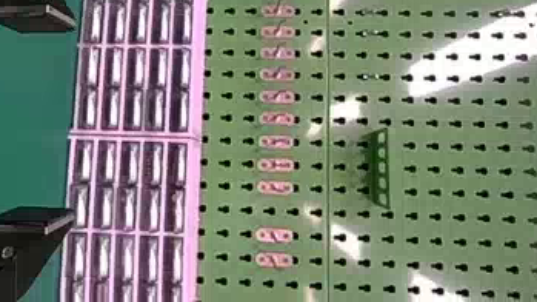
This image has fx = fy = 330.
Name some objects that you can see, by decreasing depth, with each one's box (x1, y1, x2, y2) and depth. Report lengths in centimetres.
1. pink pegboard hook: [260, 45, 295, 60]; 75.7 cm
2. pink pegboard hook: [260, 66, 295, 82]; 75.2 cm
3. pink pegboard hook: [260, 111, 295, 126]; 74.1 cm
4. pink pegboard hook: [258, 136, 294, 149]; 73.4 cm
5. pink pegboard hook: [257, 180, 294, 196]; 72.2 cm
6. pink pegboard hook: [255, 228, 294, 243]; 70.8 cm

